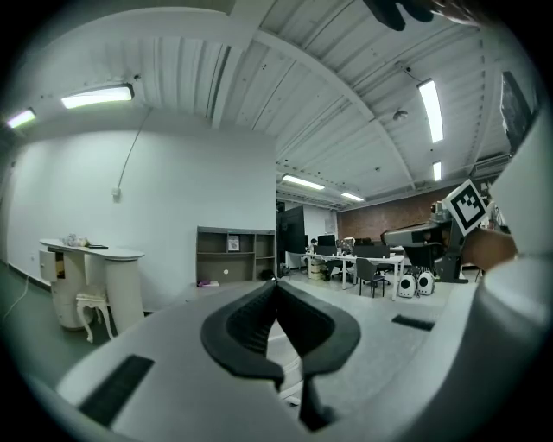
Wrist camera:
**Please report how much more distance separates the camera from the surface at <368, 215> than from the surface at <330, 150>. Answer in a sentence.**
Seen from the camera, the surface at <368, 215> lies further off than the surface at <330, 150> by about 213 centimeters.

**Answer this for the image: the surface at <182, 122> closer to the camera than the surface at <375, 185>? Answer yes or no.**
Yes

**If I'm looking through this camera, how far away is the surface at <237, 147>? Answer in a sentence.**
The z-distance from the camera to the surface at <237, 147> is 165 centimeters.

**Would you say the surface at <195, 216> sits under 70 centimeters away from the camera? Answer yes or no.**
No

**Looking at this photo, what's the depth of the surface at <301, 262>? Answer in a sentence.**
Along the camera's viewing axis, the surface at <301, 262> is 468 centimeters out.

**How far do you reckon the surface at <375, 185> is from the surface at <182, 122>? Answer in a sentence.**
The actual distance between the surface at <375, 185> and the surface at <182, 122> is close to 515 centimeters.

